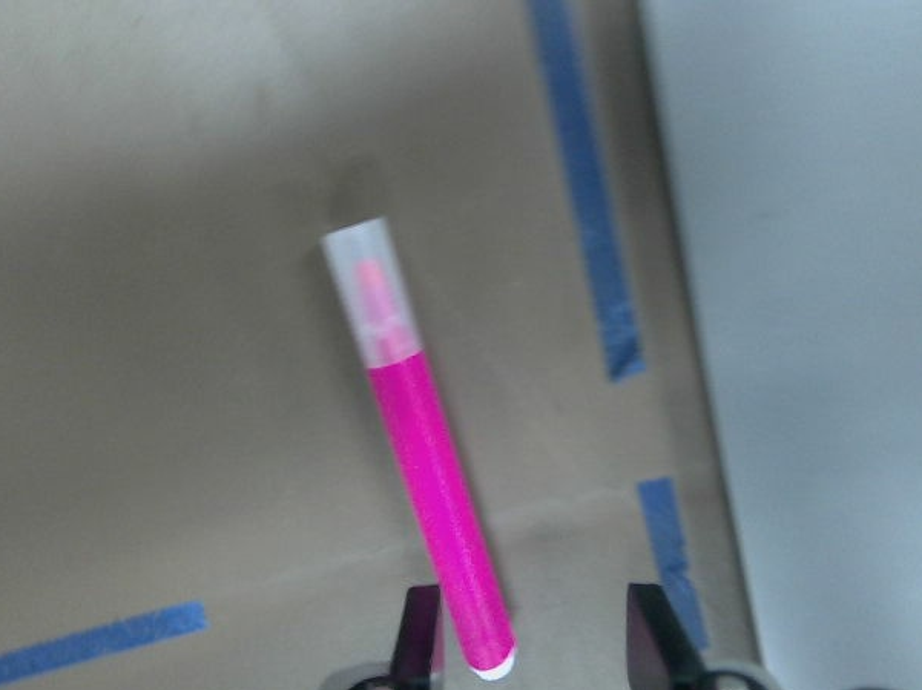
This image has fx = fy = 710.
Shift needed to aim at the pen @ (359,252), excluding any forward motion? Round it. left by 2 in; up by 3 in
How far does the TCP still need to travel forward to reach the level of the pen @ (359,252)? Round it. 1 in
